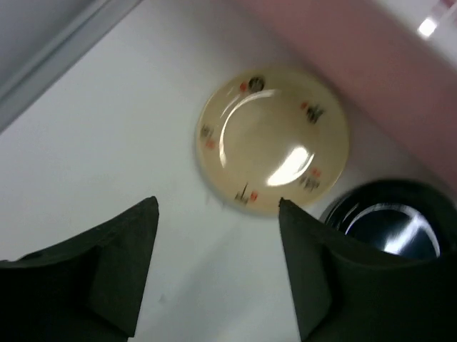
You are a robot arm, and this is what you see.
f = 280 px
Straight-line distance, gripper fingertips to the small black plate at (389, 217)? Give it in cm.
about 20.3 centimeters
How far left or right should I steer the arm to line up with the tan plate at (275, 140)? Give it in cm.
right: 5.3 centimeters
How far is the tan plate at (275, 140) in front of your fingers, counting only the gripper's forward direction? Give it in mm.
about 129 millimeters
